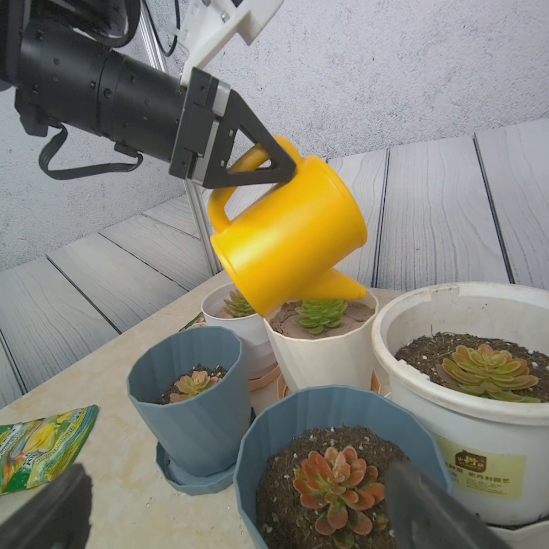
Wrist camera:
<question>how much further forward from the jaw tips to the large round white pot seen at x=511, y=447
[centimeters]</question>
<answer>7.9</answer>
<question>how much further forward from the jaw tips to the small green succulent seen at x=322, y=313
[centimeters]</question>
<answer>24.5</answer>
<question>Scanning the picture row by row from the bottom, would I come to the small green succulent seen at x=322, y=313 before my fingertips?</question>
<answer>No</answer>
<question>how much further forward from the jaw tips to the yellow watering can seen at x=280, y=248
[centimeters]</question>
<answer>18.2</answer>
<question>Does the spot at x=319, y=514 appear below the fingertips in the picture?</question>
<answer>Yes</answer>
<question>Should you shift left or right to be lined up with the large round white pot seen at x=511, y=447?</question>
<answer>right</answer>
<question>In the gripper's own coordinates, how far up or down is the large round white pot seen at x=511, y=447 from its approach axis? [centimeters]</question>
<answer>down 8.9</answer>
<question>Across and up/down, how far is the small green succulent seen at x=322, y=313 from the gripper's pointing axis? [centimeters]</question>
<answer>right 9.0; down 9.1</answer>
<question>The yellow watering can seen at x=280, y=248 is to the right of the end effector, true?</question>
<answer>Yes</answer>
